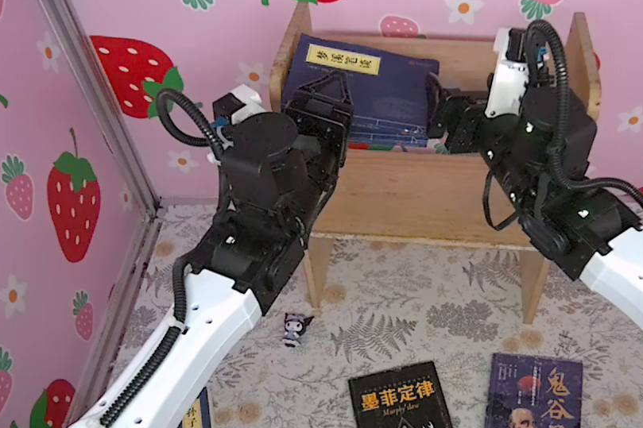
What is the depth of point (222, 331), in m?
0.50
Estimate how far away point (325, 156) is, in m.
0.61
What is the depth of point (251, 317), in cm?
52.2
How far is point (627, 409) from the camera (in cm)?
94.4
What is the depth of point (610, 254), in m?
0.53
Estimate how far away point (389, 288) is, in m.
1.10
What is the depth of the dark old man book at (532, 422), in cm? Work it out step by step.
Endpoints: (484, 417), (580, 427)
True size: about 14.8 cm
Size in pixels = sqrt((580 - 484)^2 + (427 - 417)^2) = 97 px
Focal length: about 580 px
Distance = focal length * true size / size in pixels = 580 * 14.8 / 97 = 88.5 cm
